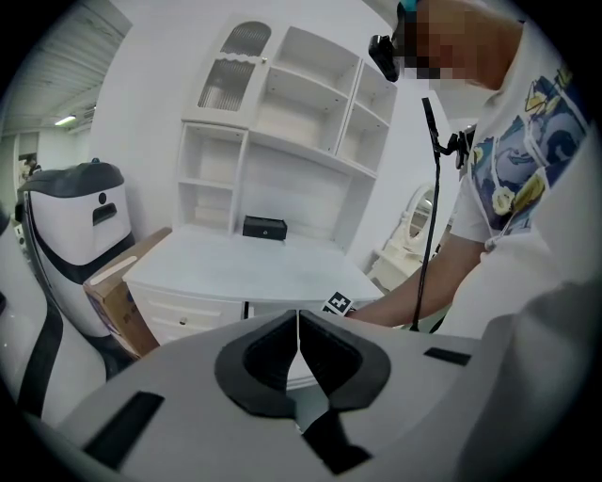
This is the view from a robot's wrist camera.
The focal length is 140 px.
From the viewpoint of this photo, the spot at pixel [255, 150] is 67.8 cm away.
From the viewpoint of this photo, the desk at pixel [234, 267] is 47.7 cm away.
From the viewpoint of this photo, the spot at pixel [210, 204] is 73.7 cm away.
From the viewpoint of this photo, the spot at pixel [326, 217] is 96.8 cm away.
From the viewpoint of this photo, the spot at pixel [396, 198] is 103.8 cm away.
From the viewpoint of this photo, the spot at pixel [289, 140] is 51.9 cm away.
